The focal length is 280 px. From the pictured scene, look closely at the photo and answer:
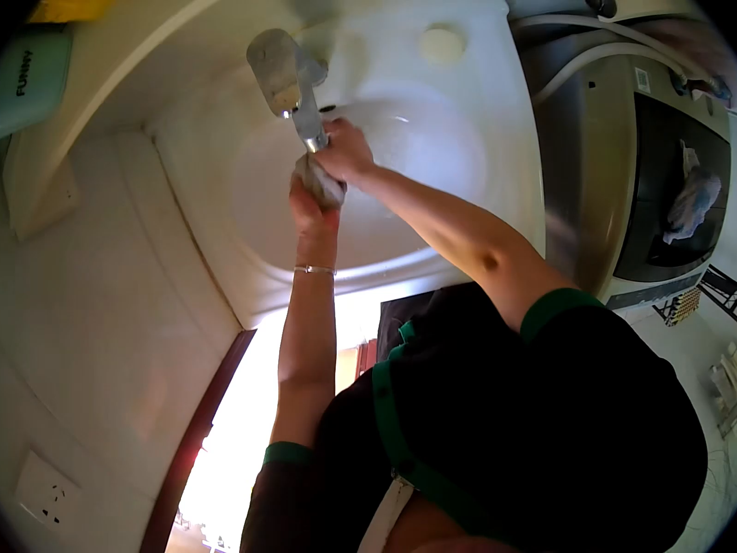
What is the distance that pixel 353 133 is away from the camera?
0.39 meters

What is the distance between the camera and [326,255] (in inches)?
15.77

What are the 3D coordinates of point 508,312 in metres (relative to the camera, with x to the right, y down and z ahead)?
(0.137, 0.035, 0.253)

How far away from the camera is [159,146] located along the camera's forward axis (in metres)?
0.35

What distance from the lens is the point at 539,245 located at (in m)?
0.42

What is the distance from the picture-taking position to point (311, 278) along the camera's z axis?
15.25 inches

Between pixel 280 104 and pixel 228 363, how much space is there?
1.497 feet

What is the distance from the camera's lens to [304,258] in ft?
1.29

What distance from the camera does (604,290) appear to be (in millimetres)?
376

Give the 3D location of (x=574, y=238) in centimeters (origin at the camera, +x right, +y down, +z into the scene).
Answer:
(39.3, -7.5, 43.2)

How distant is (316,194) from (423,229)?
0.17 m

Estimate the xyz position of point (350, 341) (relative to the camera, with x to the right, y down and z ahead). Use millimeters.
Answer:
(-107, 396, 1683)

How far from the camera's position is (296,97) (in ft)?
0.62

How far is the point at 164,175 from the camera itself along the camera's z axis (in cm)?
37.5

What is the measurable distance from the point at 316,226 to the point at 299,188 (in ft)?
0.21

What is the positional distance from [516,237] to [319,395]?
0.958ft
